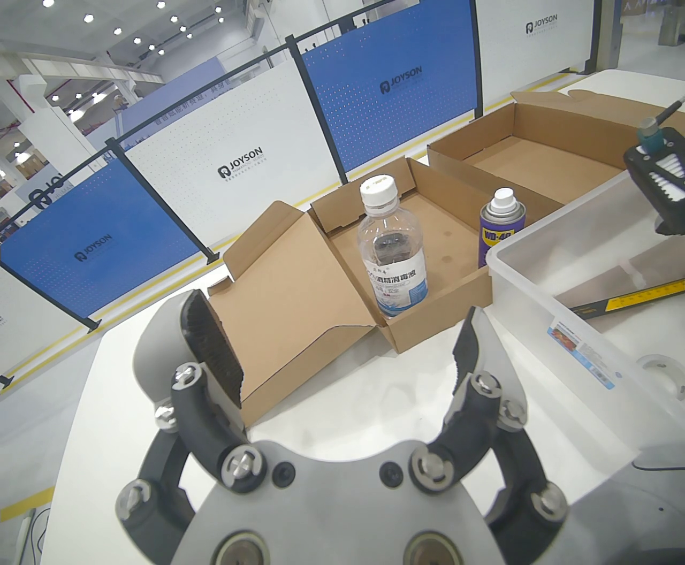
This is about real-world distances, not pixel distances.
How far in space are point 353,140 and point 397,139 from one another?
1.464ft

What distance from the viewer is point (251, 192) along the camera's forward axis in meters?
2.293

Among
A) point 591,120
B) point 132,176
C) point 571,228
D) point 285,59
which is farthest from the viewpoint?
point 132,176

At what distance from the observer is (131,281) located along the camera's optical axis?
244.3 centimetres

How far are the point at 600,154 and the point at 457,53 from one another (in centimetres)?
250.3

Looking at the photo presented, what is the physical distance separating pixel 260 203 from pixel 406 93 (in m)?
1.605

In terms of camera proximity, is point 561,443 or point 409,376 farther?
point 409,376

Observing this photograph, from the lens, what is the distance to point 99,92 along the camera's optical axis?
8.691ft

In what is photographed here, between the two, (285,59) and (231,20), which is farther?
(231,20)

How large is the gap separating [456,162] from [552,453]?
41.7 centimetres

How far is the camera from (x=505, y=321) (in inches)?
11.01

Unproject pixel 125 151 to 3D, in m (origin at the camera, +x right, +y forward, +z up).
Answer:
(-1.595, 1.824, 1.073)

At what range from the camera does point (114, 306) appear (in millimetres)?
2546

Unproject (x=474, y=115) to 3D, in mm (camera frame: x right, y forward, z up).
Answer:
(1349, 2422, 1747)

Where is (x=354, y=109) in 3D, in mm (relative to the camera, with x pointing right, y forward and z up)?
(143, 2113, 1549)

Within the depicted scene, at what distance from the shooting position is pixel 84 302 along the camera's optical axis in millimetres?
2418

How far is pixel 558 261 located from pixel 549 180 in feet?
0.694

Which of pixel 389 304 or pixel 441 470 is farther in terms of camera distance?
pixel 389 304

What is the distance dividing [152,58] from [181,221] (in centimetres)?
225.6

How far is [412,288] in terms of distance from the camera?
0.273m

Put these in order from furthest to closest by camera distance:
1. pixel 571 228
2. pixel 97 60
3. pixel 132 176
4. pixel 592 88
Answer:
pixel 97 60 > pixel 132 176 > pixel 592 88 > pixel 571 228

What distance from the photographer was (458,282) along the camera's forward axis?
26.4 centimetres

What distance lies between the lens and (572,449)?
199 mm
